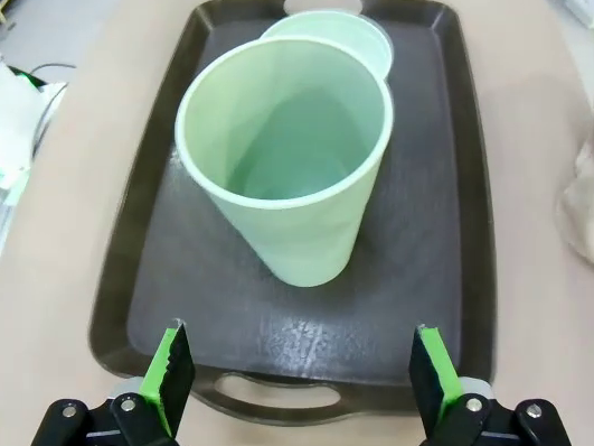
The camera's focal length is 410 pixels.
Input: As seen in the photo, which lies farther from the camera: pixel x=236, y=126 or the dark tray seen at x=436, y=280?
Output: dark tray seen at x=436, y=280
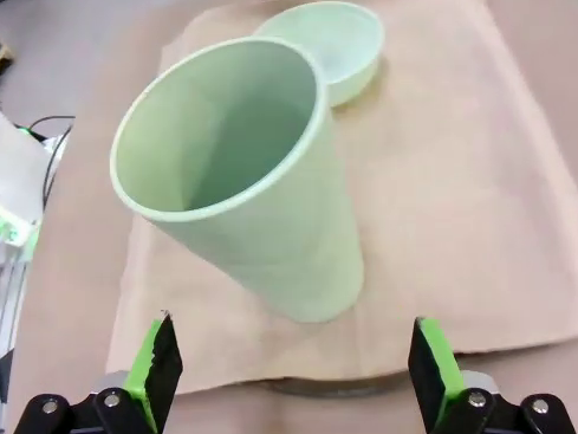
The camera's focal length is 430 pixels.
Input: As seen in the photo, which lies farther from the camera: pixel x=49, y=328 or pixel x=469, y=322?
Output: pixel x=49, y=328
